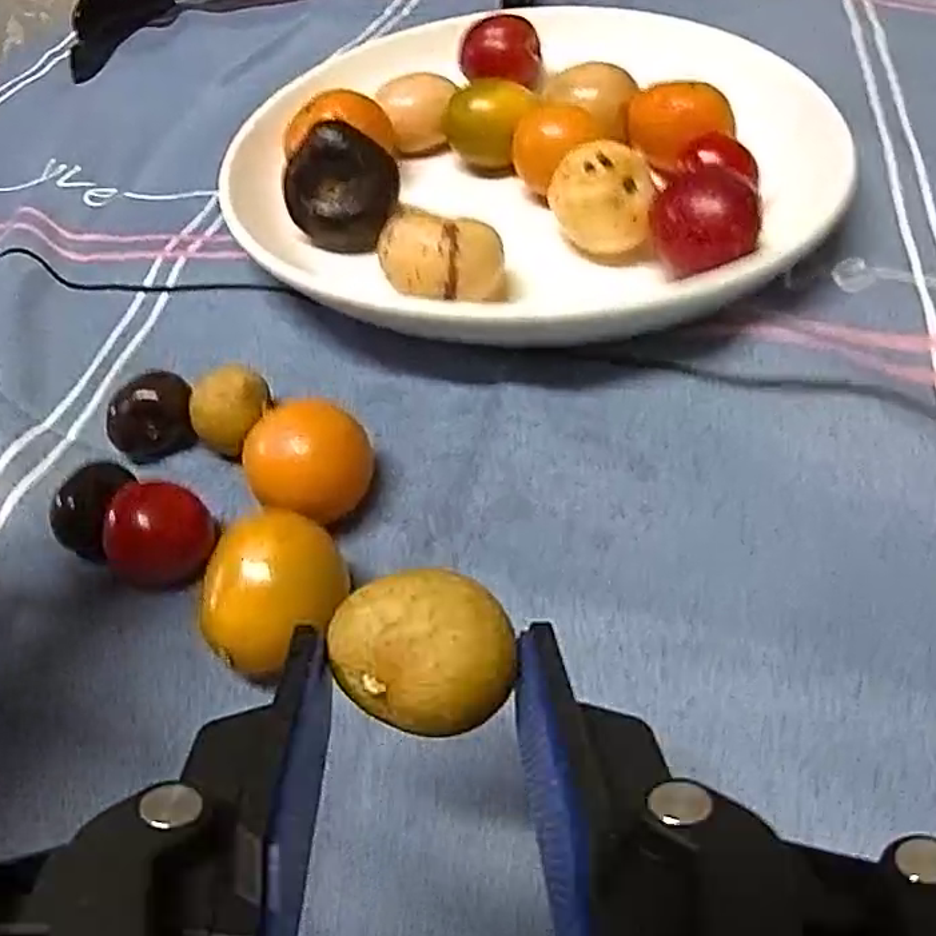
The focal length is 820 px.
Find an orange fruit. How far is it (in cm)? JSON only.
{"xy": [309, 458], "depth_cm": 21.9}
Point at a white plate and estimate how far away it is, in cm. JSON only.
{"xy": [250, 187], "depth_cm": 31.8}
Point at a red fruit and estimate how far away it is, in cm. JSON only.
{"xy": [703, 218], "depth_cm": 24.0}
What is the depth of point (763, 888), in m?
0.062
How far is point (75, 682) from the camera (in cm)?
21.0
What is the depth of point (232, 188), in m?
0.307
